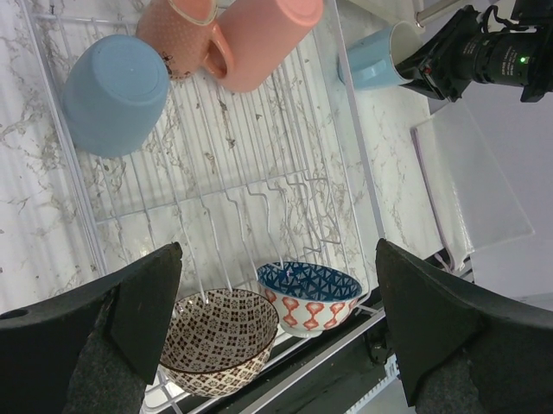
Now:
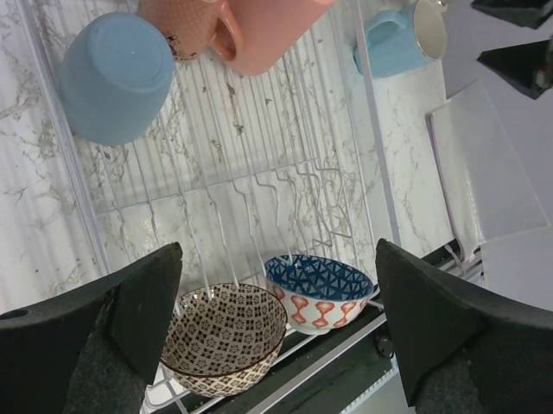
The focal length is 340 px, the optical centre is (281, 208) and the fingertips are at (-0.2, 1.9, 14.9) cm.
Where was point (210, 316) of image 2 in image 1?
[204, 321]
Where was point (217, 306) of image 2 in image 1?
[211, 311]
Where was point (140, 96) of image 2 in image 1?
[138, 109]
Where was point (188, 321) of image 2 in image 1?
[183, 325]
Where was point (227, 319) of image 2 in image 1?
[221, 324]
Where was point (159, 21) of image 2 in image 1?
[155, 42]
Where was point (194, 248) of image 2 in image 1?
[190, 256]
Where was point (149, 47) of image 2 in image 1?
[147, 65]
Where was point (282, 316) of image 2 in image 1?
[273, 318]
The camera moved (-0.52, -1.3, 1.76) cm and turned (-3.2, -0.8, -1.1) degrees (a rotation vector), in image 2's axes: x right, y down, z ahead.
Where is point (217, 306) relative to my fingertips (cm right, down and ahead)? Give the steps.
Same point in image 1: (211, 311)
Lens distortion: small
With the camera's turn undone = (211, 311) rotated by (3.2, 0.8, 1.1) degrees = (215, 289)
Shift in y = 289 - 306 = -17 px
Pixels from centre = 289 - 208 = 81 px
Depth = (focal length * move down - pixels from centre * move ahead) / shift = (340 * (-1.3) - 81 * 1.76) / (-17) = (-442 - 142.56) / (-17) = -584.56 / (-17) = 34.4 cm
Right of the camera = (x - centre x) * depth / focal length = (217 - 281) * 34.4 / 340 = -6.5 cm
Down from the camera = (y - centre y) * depth / focal length = (306 - 208) * 34.4 / 340 = 9.9 cm
From the fingertips = (right, down, depth) - fingertips = (-6.5, 9.9, 34.4) - (-0.2, 1.9, 14.9) = (-6.3, 8.0, 19.5) cm
Between the fingers? no
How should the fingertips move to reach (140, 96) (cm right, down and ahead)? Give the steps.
Same point in image 1: (138, 109)
Lens distortion: small
With the camera's turn undone = (138, 109) rotated by (3.2, 0.8, 1.1) degrees = (143, 86)
Shift in y = 86 - 96 = -10 px
Pixels from centre = 86 - 208 = -122 px
Depth = (focal length * move down - pixels from centre * move ahead) / shift = (340 * (-1.3) - (-122) * 1.76) / (-10) = (-442 - (-214.72)) / (-10) = -227.28 / (-10) = 22.7 cm
Right of the camera = (x - centre x) * depth / focal length = (140 - 281) * 22.7 / 340 = -9.4 cm
Down from the camera = (y - centre y) * depth / focal length = (96 - 208) * 22.7 / 340 = -7.5 cm
From the fingertips = (right, down, depth) - fingertips = (-9.4, -7.5, 22.7) - (-0.2, 1.9, 14.9) = (-9.2, -9.4, 7.8) cm
Between the fingers? no
